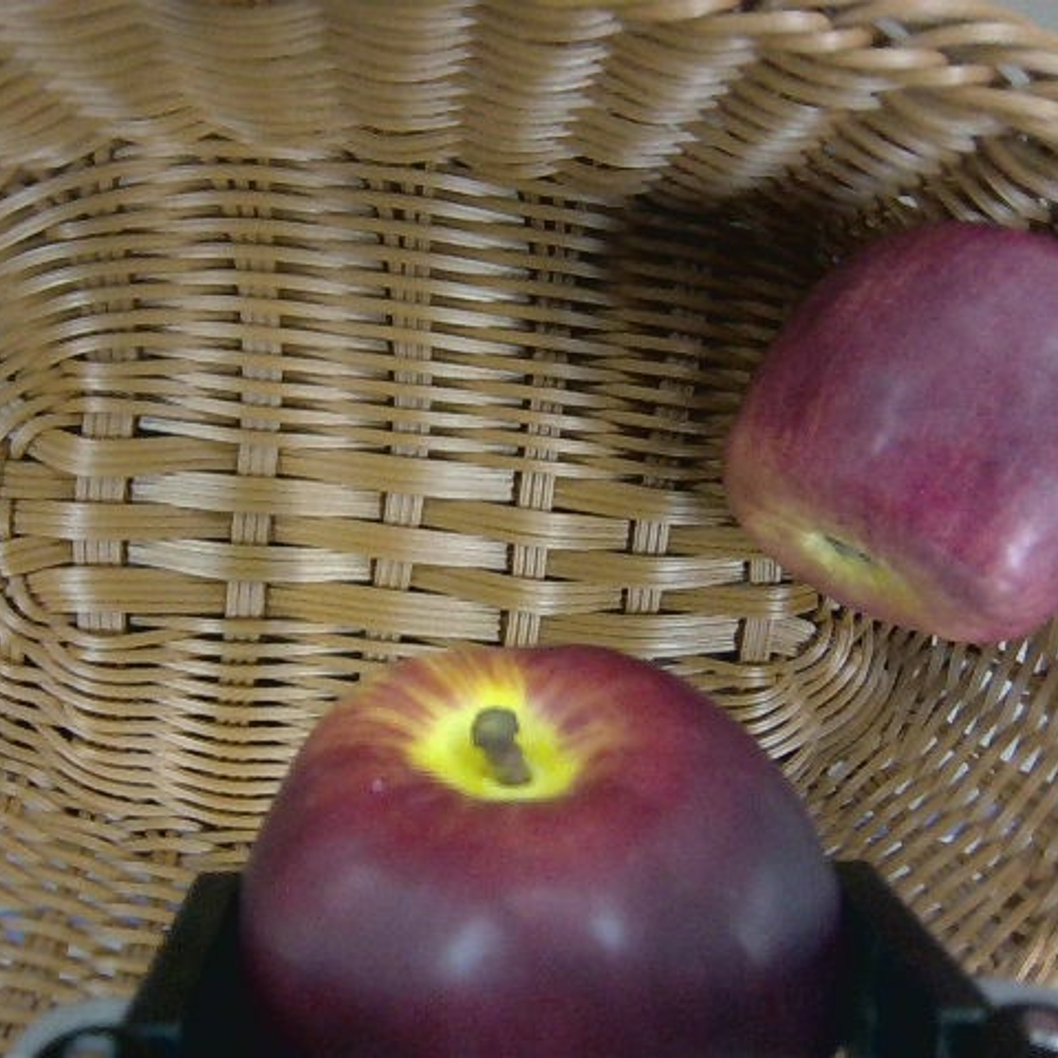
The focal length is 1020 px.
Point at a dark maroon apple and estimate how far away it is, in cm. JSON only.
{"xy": [536, 871], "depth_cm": 12.2}
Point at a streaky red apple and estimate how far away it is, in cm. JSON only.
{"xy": [953, 430], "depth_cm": 18.3}
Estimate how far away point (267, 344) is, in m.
0.23
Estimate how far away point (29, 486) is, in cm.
22.7
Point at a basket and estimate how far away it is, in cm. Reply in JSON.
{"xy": [186, 508], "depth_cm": 23.4}
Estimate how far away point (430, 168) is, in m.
0.22
